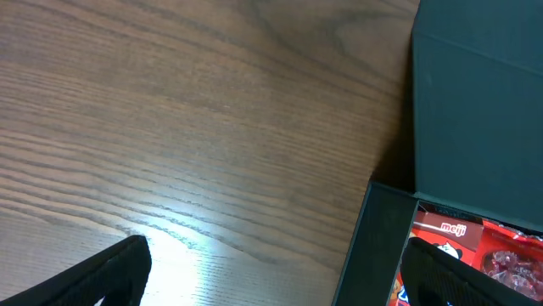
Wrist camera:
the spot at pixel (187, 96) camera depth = 27.2 centimetres.
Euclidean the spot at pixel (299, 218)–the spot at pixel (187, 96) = 16.8 centimetres.
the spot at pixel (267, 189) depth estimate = 28.6 centimetres.
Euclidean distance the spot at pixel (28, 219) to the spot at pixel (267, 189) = 23.4 centimetres.
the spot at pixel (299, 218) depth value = 29.1 centimetres.
